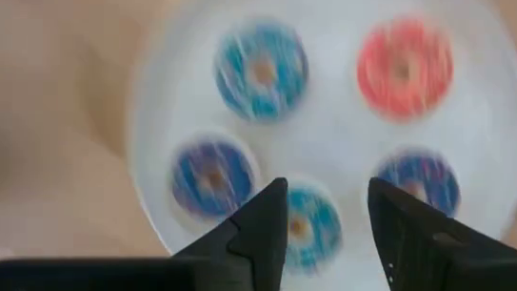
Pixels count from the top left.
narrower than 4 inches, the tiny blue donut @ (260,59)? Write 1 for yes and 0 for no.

1

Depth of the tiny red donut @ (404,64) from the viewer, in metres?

around 0.147 metres

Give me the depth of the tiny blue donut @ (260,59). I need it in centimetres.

around 14.7 centimetres

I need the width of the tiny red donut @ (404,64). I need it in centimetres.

around 4.5 centimetres

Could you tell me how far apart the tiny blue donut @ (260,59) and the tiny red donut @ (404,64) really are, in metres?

around 0.068 metres

